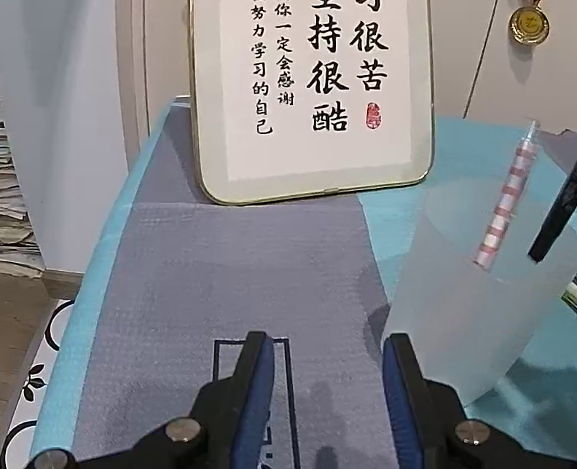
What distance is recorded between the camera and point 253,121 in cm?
30.8

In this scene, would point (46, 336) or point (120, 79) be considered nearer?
point (120, 79)

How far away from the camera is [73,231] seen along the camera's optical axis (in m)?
0.781

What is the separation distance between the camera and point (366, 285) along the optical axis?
10.72 inches

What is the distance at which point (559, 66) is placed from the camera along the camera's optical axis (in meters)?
0.607

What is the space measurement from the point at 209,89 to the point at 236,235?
102 mm

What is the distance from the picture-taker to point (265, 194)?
32.4cm

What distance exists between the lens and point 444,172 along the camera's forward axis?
0.385m

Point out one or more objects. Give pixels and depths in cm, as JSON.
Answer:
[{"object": "mat", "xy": [201, 269], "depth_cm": 27.0}]

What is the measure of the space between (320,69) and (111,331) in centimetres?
22.8

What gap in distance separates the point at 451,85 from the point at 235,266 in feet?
1.770

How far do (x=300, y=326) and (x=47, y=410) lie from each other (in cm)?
14.4

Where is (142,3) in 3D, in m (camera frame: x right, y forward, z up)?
(-0.223, 0.573, 0.338)

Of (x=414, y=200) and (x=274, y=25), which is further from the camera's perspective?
(x=414, y=200)

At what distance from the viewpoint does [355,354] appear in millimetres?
233

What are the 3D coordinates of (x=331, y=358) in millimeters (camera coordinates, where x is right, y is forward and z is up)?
(22, 229, -66)

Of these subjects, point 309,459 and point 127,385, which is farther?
point 127,385

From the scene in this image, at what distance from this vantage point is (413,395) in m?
0.091
